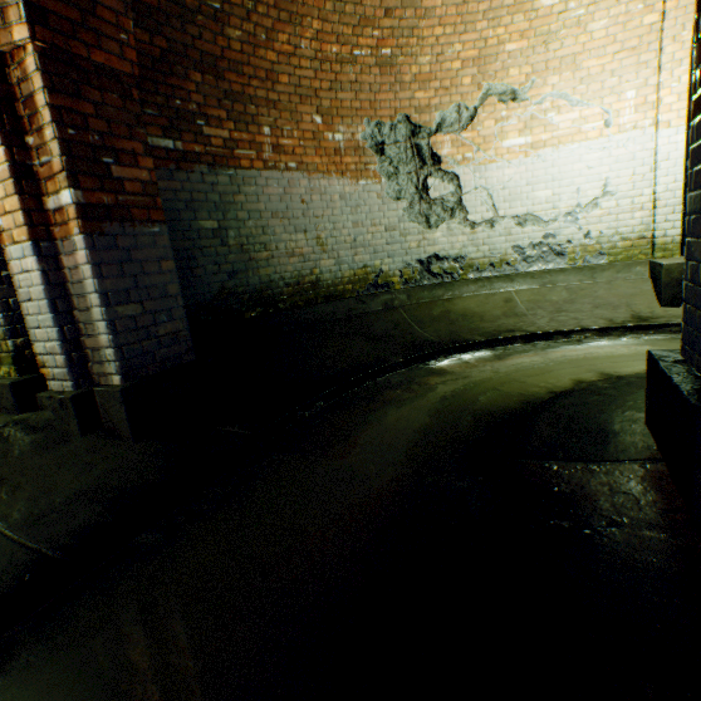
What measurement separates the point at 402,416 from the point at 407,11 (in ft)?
15.9

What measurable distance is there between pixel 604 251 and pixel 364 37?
4227 mm

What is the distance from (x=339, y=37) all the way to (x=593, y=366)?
4618 mm

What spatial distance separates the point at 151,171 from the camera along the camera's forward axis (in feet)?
9.85

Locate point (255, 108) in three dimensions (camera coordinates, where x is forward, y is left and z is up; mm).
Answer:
(4490, 1059, 2708)

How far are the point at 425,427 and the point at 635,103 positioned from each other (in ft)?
17.3

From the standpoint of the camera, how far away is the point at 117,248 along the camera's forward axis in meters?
2.77

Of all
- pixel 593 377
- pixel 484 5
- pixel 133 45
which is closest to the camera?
pixel 133 45

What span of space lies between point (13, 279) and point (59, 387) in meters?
0.79

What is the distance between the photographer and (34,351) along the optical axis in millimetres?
2883

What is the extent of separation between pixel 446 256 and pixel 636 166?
2.63m

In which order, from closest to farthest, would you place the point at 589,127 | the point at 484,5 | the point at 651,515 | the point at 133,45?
the point at 651,515 < the point at 133,45 < the point at 484,5 < the point at 589,127

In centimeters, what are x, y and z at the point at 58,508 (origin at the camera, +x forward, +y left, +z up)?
(212, 152, -82)

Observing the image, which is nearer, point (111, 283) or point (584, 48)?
point (111, 283)

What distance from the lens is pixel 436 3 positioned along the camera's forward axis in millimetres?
4753

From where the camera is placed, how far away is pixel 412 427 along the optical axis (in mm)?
2870

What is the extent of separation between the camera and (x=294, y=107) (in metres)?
4.79

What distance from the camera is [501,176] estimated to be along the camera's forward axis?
5659 millimetres

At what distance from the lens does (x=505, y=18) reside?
489 centimetres

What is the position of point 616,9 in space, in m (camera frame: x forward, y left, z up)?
(4.68, -3.14, 4.03)

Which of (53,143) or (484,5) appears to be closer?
(53,143)

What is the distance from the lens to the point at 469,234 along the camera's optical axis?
5897 mm

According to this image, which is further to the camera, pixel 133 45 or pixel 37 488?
pixel 133 45
